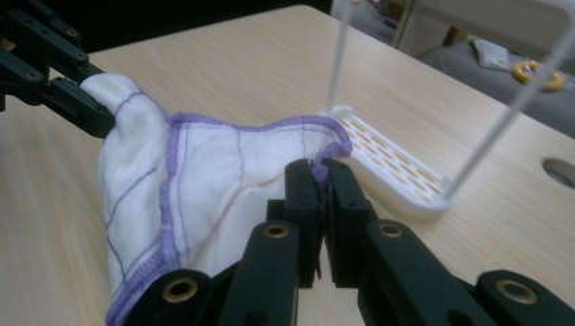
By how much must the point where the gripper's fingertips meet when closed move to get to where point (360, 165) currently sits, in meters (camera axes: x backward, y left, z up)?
(-0.186, -0.065, 0.004)

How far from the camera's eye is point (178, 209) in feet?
0.498

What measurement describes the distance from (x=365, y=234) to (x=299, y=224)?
1.8 cm

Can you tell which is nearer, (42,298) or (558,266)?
(42,298)

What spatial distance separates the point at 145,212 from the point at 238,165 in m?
0.054

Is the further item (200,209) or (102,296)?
(102,296)

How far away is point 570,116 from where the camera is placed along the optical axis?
1.569 m

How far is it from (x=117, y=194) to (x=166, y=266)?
0.187 feet

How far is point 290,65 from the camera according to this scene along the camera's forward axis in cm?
45.3

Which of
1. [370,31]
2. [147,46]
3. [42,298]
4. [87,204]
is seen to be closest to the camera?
[42,298]

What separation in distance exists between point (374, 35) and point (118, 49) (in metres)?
1.831

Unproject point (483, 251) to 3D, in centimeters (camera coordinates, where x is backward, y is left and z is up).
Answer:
(-26.7, -17.9, -8.1)

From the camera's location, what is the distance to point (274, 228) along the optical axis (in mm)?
74

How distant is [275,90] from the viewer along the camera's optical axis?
0.408 m

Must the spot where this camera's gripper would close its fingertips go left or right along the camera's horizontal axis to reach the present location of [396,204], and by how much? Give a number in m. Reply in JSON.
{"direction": "right", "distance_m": 0.095}

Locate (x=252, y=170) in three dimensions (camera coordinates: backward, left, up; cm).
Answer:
(-16.8, 1.9, -0.4)

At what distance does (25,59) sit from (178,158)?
127 mm

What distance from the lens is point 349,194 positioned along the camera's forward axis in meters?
0.084

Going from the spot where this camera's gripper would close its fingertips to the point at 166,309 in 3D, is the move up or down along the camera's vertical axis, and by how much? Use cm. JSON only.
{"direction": "down", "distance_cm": 1.9}

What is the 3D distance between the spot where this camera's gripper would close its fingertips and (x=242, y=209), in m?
0.057

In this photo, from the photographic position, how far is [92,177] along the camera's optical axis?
0.926ft

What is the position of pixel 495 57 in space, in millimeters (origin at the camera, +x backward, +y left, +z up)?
(-1799, -1284, 646)

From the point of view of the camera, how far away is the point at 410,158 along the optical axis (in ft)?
1.048

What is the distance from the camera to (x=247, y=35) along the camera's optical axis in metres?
0.507

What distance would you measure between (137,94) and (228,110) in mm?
186

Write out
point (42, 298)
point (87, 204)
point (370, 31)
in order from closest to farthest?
point (42, 298)
point (87, 204)
point (370, 31)
